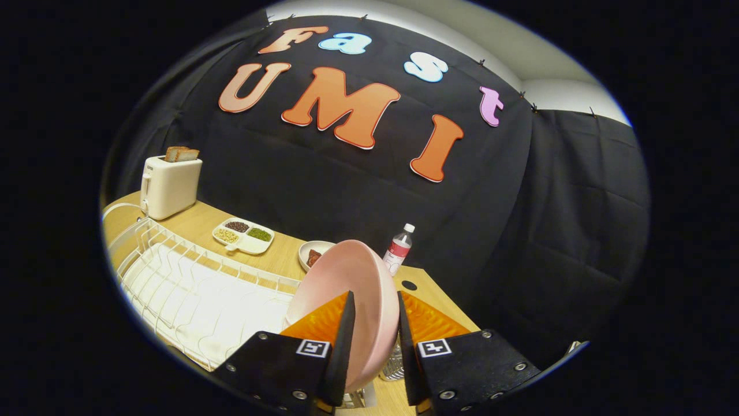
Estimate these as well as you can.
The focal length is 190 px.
**The point at x=449, y=304 or the white divided dish at x=243, y=236, farther from camera?**
The point at x=449, y=304

**Give the depth of the point at x=466, y=266 relative to the camera. Answer in cm. Roughly is fine.**
Approximately 78 centimetres

**Which one is closer to the lens, the shallow bowl at x=309, y=254 or the point at x=253, y=304, in this image?**
The point at x=253, y=304

**Quick one: depth of the point at x=315, y=177 (cm)? Roughly is fine.**
Approximately 60 centimetres

**distance camera the point at x=274, y=212
Answer in cm. Roughly is fine.**
Approximately 60 centimetres

**Can you tell me whether the point at x=311, y=104 or the point at x=497, y=110 is closer to the camera?**
The point at x=311, y=104

**Measure how far the white divided dish at x=243, y=236 and the shallow bowl at x=309, y=254 are from each other. Answer in cm. Roughly is fine.**
Approximately 19 centimetres

